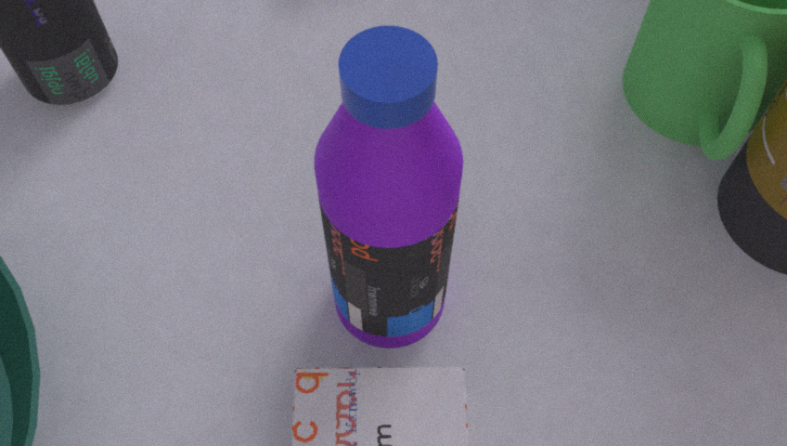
Q: How far does the mug at (705, 69) lie from the point of view of this shot (cm)? Leave out the unit.
A: 38.8
Q: Okay, the spot at (14, 42) versus the bottle at (389, 189): which one's closer to the camera?
A: bottle at (389, 189)
Q: How far off is the spot at (646, 273) from whoever took this picture (cm)? Leave out the unit.
A: 39.9
